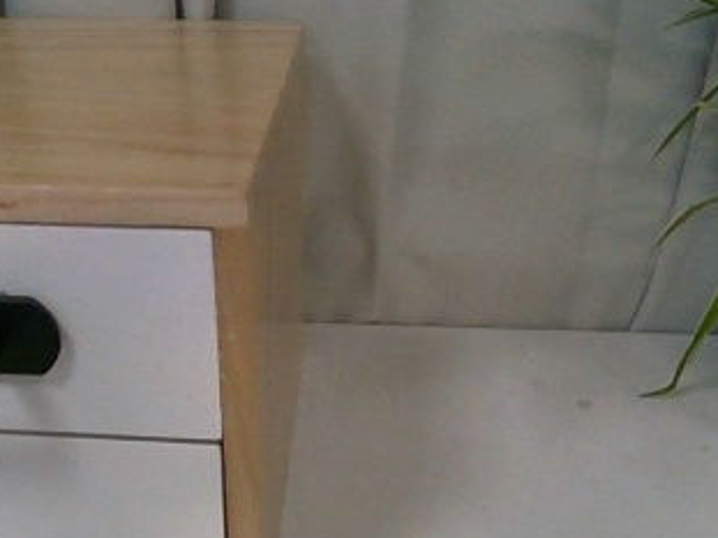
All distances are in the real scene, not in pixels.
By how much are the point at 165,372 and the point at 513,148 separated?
338 mm

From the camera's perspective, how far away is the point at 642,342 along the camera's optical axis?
2.087 ft

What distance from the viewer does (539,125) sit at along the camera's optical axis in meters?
0.57

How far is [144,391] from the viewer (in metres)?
0.30

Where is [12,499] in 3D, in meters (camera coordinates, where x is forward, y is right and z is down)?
(0.328, -0.129, 0.086)

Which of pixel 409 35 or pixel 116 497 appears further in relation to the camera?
pixel 409 35

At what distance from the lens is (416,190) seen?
1.940 feet

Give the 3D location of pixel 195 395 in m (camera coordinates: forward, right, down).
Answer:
(0.305, -0.055, 0.043)

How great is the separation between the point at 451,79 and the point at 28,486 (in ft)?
1.15

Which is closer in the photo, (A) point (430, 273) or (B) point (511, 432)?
(B) point (511, 432)

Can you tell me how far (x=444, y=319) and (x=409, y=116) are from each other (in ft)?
0.49

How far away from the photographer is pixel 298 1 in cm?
52.9

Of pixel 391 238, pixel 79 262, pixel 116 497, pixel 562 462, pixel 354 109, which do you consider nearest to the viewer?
pixel 79 262

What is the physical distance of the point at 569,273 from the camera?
2.042ft

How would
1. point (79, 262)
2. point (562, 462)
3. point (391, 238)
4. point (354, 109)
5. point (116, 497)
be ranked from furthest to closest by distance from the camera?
point (391, 238) → point (354, 109) → point (562, 462) → point (116, 497) → point (79, 262)

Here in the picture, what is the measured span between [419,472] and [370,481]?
2.8cm

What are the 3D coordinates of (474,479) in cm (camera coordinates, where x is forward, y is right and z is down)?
(49.7, 6.2, 11.4)

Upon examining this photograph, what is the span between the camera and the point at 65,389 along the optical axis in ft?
1.00

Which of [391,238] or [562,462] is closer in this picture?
[562,462]

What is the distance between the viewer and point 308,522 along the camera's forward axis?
1.490ft

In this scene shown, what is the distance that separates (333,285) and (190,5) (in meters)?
0.20

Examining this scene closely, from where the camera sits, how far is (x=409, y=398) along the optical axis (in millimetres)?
564

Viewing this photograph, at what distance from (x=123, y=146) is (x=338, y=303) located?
333 millimetres
